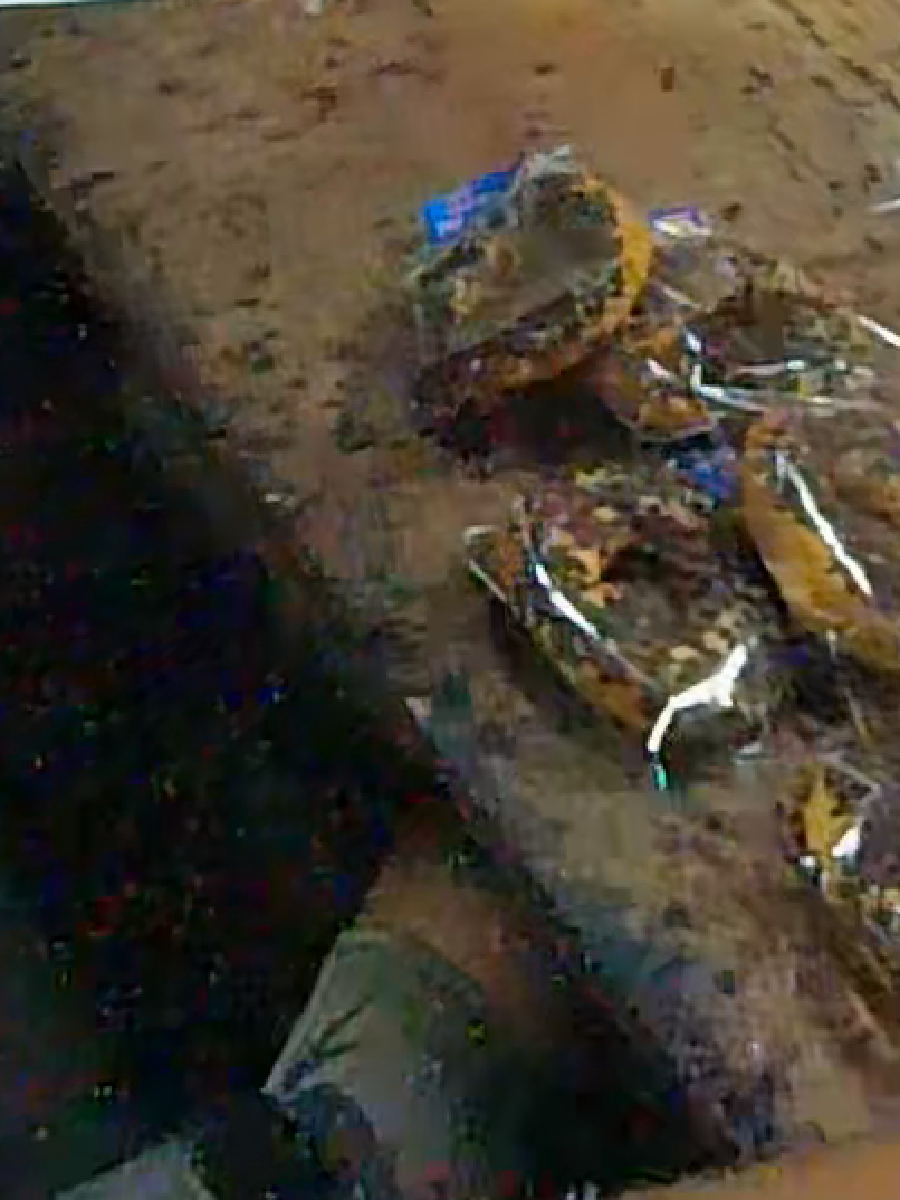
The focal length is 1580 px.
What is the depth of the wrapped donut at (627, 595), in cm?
46.5
